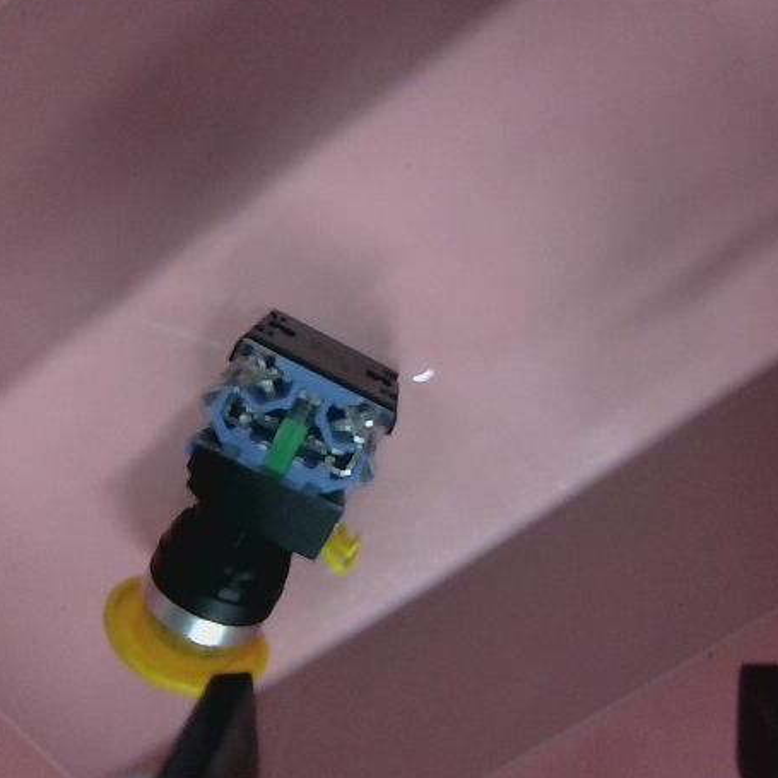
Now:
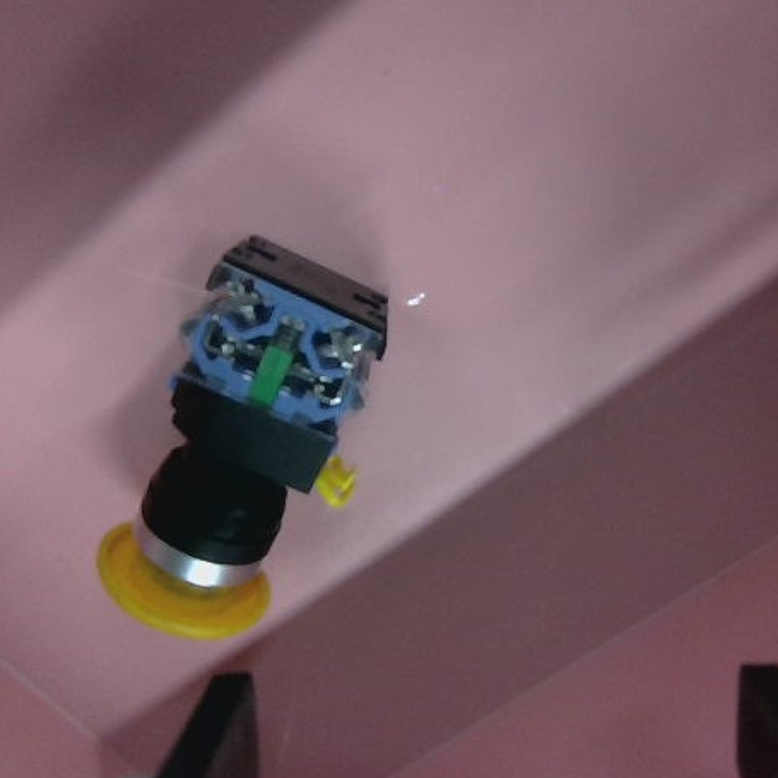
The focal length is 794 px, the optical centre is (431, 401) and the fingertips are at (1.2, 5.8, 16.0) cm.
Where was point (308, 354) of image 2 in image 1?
[322, 428]
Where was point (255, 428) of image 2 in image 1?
[267, 495]
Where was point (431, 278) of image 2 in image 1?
[441, 356]
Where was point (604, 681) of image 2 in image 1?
[588, 752]
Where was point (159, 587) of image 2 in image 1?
[162, 644]
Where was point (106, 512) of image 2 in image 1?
[116, 565]
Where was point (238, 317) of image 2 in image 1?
[258, 390]
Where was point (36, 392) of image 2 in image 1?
[56, 443]
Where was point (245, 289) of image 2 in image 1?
[266, 365]
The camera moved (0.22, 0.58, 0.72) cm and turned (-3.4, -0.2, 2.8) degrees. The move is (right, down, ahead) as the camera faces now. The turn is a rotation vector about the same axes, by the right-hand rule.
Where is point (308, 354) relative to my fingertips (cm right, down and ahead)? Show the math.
Same point in image 1: (322, 428)
Lens distortion: small
With the camera's turn undone = (322, 428) rotated by (3.4, 0.2, -2.8) degrees = (325, 386)
Parallax in y = 386 − 354 = 32 px
Pixels from centre = 386 − 401 = -15 px
Depth = (focal length × move down − pixels from centre × move ahead) ÷ parallax = (794 × 0.58 − (-15) × 0.72) ÷ 32 = (460.52 − (-10.8)) ÷ 32 = 471.32 ÷ 32 = 14.7 cm
Right of the camera = (x − centre x) × depth ÷ focal length = (308 − 431) × 14.7 ÷ 794 = -2.3 cm
Down from the camera = (y − centre y) × depth ÷ focal length = (354 − 401) × 14.7 ÷ 794 = -0.9 cm
From the fingertips = (right, down, depth) − fingertips = (-2.3, -0.9, 14.7) − (1.2, 5.8, 16.0) = (-3.5, -6.7, -1.3) cm
Between the fingers? no
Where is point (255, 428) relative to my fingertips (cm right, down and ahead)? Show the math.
Same point in image 1: (267, 495)
Lens distortion: small
With the camera's turn undone = (267, 495) rotated by (3.4, 0.2, -2.8) degrees = (274, 455)
Parallax in y = 455 − 428 = 27 px
Pixels from centre = 455 − 401 = 54 px
Depth = (focal length × move down − pixels from centre × move ahead) ÷ parallax = (794 × 0.58 − 54 × 0.72) ÷ 27 = (460.52 − 38.88) ÷ 27 = 421.64 ÷ 27 = 15.6 cm
Right of the camera = (x − centre x) × depth ÷ focal length = (255 − 431) × 15.6 ÷ 794 = -3.5 cm
Down from the camera = (y − centre y) × depth ÷ focal length = (428 − 401) × 15.6 ÷ 794 = 0.5 cm
From the fingertips = (right, down, depth) − fingertips = (-3.5, 0.5, 15.6) − (1.2, 5.8, 16.0) = (-4.7, -5.3, -0.4) cm
Between the fingers? no
